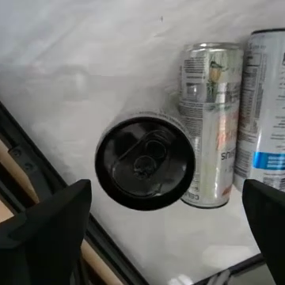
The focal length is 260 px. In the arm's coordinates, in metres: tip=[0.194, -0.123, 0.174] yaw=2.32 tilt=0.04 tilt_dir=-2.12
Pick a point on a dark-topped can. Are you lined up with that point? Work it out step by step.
Dark-topped can: pixel (146, 162)
Going straight down, the gripper lands at: (161, 165)
Offset right in the picture ≈ -0.008 m
Offset up in the picture ≈ 0.002 m
Picture right, in the arm's axes = (cos(yaw), sin(yaw)) = (cos(2.32), sin(2.32)) = (-0.681, 0.732)
Picture up, in the arm's axes = (-sin(yaw), cos(yaw)) = (-0.732, -0.681)
Move = offset right × picture right + offset up × picture up = -0.008 × (-0.681, 0.732) + 0.002 × (-0.732, -0.681) = (0.004, -0.007) m
Goal = tip + move = (0.194, -0.123) + (0.004, -0.007) = (0.198, -0.130) m
Distance to move = √(0.004² + (-0.007)²) = 0.008 m
Lined up (within 0.02 m)? 0.008 < 0.02, so yes
